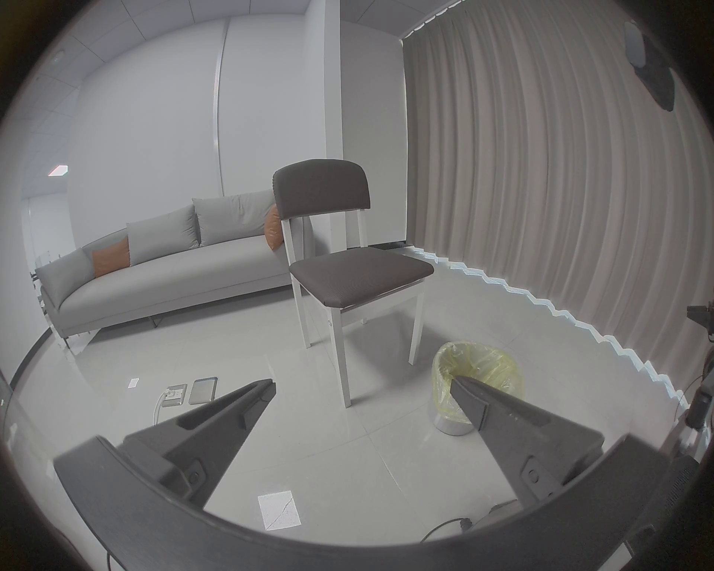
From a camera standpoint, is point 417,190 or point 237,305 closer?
point 237,305

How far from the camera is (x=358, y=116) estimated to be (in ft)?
5.29

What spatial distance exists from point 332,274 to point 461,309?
954 millimetres

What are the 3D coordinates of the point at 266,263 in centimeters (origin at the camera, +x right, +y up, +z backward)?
(-55.9, 14.6, -112.6)

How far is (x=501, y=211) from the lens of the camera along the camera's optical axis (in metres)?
1.25

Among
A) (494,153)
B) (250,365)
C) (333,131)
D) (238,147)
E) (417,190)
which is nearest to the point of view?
(250,365)

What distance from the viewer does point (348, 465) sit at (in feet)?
1.42

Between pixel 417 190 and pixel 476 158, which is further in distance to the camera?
pixel 417 190

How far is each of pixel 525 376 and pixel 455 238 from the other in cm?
143.5

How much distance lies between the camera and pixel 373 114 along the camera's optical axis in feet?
5.44

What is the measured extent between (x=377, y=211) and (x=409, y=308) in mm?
1383

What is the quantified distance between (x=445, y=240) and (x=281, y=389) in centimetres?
194.0

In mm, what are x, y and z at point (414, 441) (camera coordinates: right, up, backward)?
(177, -477, -485)

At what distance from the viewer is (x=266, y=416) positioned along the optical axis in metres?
0.57

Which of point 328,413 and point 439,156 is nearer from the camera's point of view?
point 328,413

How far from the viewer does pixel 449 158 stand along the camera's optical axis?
153.2 centimetres

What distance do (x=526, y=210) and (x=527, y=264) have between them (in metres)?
0.41

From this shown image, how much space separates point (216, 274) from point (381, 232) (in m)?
1.78

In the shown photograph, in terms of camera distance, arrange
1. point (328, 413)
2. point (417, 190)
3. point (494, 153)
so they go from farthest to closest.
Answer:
point (417, 190) > point (494, 153) > point (328, 413)

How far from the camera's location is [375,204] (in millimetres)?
2077

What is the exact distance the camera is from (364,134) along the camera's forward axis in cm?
172.1

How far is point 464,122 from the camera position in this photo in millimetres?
1260

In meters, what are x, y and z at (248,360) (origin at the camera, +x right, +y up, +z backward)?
(-0.512, -0.350, -0.804)
